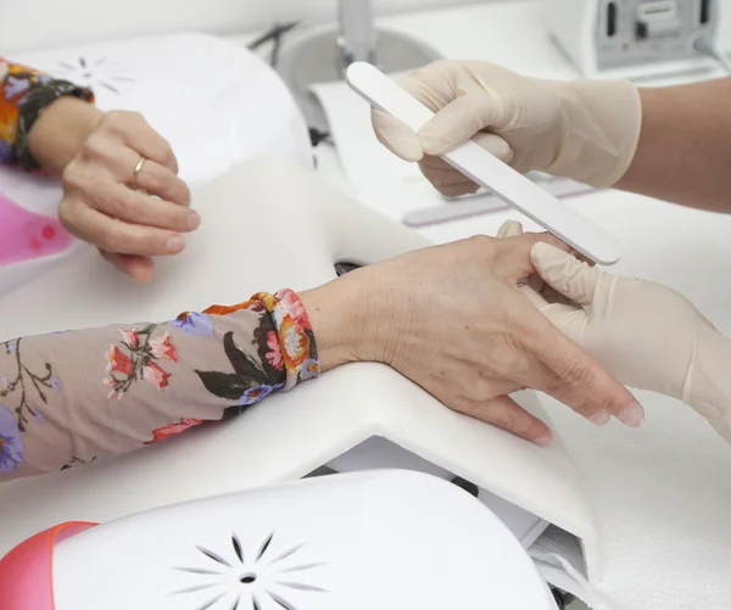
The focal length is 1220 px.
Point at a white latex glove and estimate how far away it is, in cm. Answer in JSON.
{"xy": [517, 124], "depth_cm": 69.3}
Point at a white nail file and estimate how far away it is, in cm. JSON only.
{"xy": [490, 169], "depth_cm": 63.8}
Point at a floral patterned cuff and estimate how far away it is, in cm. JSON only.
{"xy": [284, 335], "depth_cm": 61.7}
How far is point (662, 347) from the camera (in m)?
0.622
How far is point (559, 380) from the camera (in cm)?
62.9
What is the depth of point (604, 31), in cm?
96.6
